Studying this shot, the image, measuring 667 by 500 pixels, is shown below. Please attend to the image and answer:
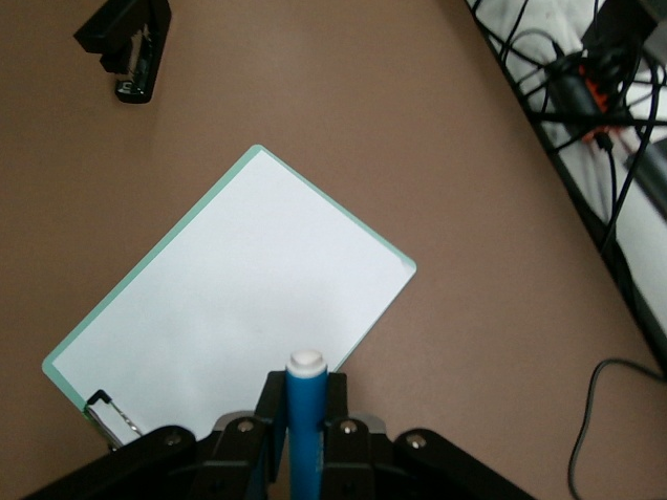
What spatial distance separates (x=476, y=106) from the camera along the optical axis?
449 mm

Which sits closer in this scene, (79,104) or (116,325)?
(116,325)

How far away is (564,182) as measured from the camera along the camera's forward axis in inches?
16.95

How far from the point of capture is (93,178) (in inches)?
17.41

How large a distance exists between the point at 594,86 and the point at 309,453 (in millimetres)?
465

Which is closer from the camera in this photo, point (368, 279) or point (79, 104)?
point (368, 279)

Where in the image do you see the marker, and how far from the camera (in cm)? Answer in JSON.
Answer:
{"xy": [306, 417], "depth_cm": 14.5}

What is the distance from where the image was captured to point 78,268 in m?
0.414

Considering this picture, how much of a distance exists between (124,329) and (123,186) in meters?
0.155

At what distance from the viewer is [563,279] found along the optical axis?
392 mm

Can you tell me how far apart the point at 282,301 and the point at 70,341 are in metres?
0.209

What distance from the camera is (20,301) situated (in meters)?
0.406

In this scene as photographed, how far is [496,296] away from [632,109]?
255 mm

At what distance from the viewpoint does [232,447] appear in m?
0.106

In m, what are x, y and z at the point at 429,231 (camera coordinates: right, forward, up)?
(0.097, 0.411, 0.019)

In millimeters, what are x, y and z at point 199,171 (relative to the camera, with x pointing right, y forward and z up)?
(-145, 440, 85)

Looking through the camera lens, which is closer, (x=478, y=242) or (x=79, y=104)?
(x=478, y=242)

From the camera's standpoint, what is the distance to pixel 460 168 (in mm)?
429
